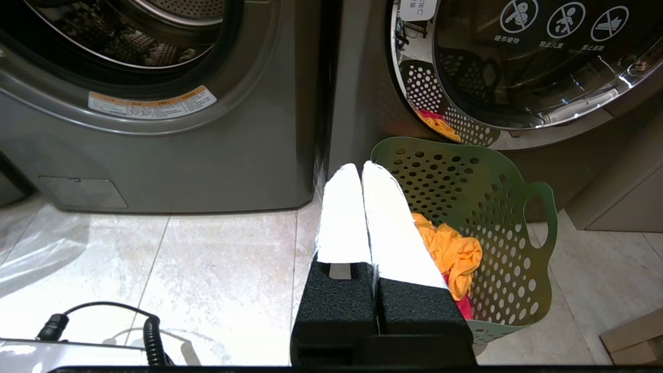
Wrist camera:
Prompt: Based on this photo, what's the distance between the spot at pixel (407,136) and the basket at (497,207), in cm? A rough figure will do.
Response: Approximately 24 cm.

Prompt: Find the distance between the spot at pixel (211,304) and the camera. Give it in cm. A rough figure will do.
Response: Approximately 74 cm.

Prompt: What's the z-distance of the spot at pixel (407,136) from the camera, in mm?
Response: Approximately 679 mm.

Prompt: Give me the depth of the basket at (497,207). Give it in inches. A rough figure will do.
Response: Approximately 27 in.

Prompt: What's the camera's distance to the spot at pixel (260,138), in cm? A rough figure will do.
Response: Approximately 70 cm.

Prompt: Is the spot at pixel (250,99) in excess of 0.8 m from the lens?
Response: No.

